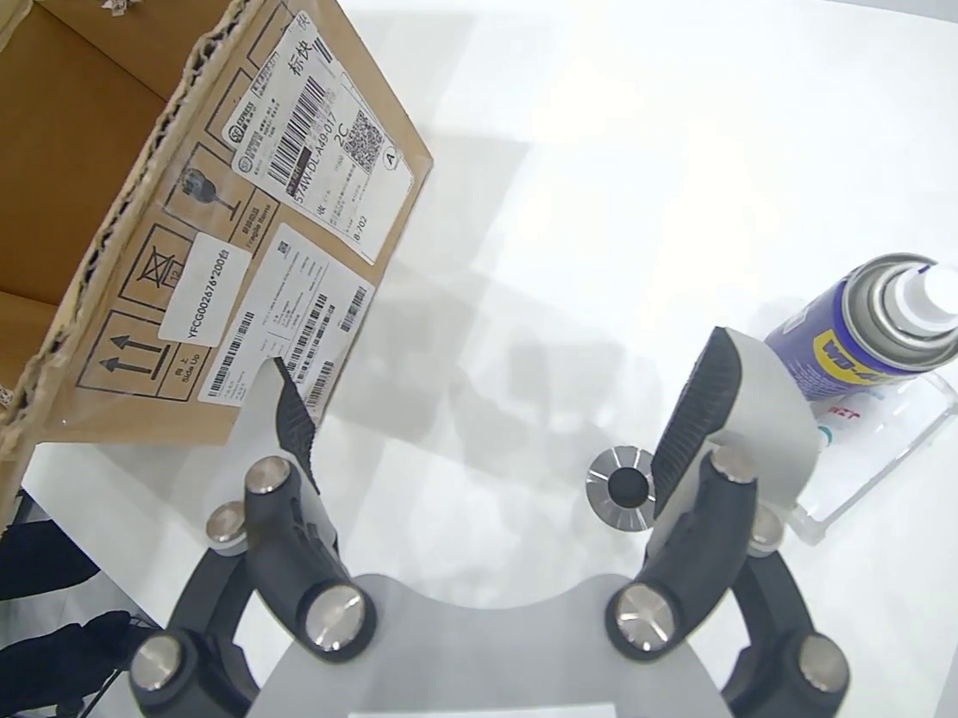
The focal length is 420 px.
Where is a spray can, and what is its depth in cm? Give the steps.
Location: (897, 316)
Endpoints: (845, 277), (916, 375)
Apparent span = sqrt((916 - 845)**2 + (375 - 277)**2) = 121 px
Real span ~ 3.9 cm
Distance = focal length * real span / apparent span = 420 * 3.9 / 121 = 13.5 cm
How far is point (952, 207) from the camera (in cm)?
22.7
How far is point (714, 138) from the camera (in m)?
0.275
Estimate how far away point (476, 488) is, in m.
0.256
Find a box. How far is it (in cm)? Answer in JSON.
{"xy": [199, 171], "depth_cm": 17.1}
